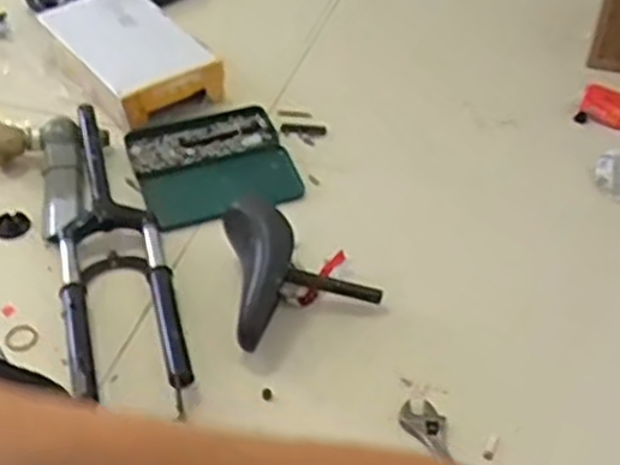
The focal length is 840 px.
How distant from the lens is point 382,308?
1132mm

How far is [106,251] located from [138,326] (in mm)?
179

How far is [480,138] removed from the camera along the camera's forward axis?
4.623ft

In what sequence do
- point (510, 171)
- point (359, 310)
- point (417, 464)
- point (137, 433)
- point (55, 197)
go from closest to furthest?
point (137, 433)
point (417, 464)
point (359, 310)
point (55, 197)
point (510, 171)

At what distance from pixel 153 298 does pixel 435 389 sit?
1.295ft

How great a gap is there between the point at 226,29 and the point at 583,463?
127.6 centimetres

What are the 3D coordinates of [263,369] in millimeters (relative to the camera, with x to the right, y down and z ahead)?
(-60, 178, 1078)

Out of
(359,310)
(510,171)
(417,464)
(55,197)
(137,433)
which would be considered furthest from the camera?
(510,171)

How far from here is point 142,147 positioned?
1.401 metres

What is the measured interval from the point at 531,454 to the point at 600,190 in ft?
1.662

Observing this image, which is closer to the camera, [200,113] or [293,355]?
[293,355]

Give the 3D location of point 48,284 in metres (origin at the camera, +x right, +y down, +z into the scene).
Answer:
(-0.376, 0.074, 1.194)

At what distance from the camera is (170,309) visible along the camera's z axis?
110.7 centimetres

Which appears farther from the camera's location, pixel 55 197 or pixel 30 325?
pixel 55 197

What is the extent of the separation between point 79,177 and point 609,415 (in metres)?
0.840

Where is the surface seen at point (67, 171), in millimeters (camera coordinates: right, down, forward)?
(-382, -96, 1320)

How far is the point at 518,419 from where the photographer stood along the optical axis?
1002mm

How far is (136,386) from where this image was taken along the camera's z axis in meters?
1.034

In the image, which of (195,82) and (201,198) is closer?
(201,198)

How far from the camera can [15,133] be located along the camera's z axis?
1.356 m

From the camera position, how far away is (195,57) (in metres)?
1.539

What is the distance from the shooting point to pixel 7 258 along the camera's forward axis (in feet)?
4.048

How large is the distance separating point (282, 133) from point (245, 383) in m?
0.542
